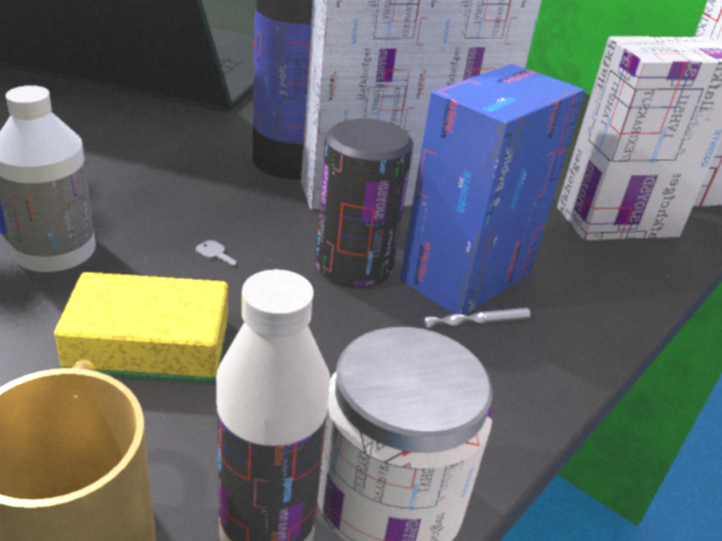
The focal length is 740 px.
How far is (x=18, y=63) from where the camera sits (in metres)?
0.89

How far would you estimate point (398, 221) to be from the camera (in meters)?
0.58

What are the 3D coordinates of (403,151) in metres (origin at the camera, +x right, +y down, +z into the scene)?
(0.030, -0.086, 0.541)

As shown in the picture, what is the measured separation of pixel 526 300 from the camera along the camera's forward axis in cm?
61.2

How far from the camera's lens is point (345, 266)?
586 mm

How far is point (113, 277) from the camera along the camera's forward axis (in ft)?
1.70

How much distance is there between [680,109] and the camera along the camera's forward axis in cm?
63.3

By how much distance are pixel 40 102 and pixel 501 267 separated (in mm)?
370

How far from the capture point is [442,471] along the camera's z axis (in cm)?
35.7

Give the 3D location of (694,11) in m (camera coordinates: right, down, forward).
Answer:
(0.422, -0.330, 0.987)

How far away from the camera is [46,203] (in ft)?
1.78

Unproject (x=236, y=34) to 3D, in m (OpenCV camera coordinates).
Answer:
(-0.177, -0.337, 1.041)

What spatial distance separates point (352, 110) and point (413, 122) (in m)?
0.06

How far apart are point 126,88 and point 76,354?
0.49 meters

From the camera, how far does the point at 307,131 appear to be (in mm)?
686
